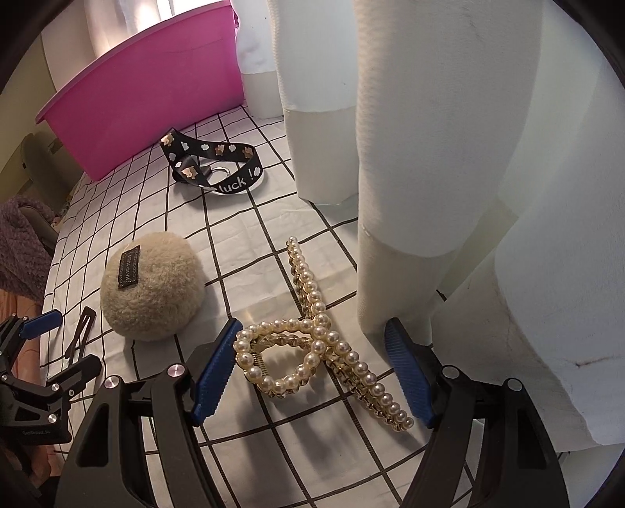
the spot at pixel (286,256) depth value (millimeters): 149
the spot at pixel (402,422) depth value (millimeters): 83
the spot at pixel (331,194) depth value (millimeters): 162
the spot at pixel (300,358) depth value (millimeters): 116
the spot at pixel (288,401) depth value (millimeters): 105
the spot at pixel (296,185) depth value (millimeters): 172
